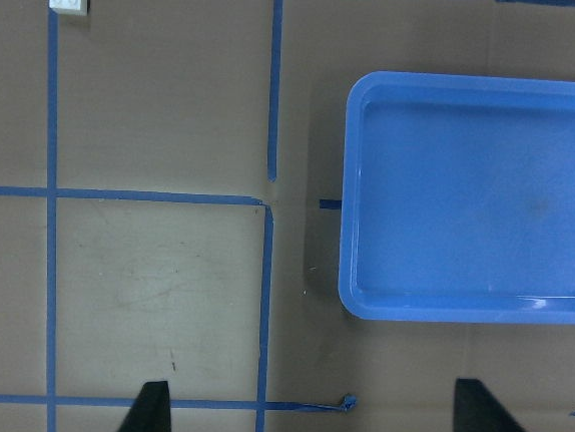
In this photo, of point (490,402) and point (289,43), the more distant one is point (289,43).
Judging by eye, point (159,217) is 51.1 centimeters from the camera.
In this image, the depth of point (35,359) is roughly 52.2 centimeters.
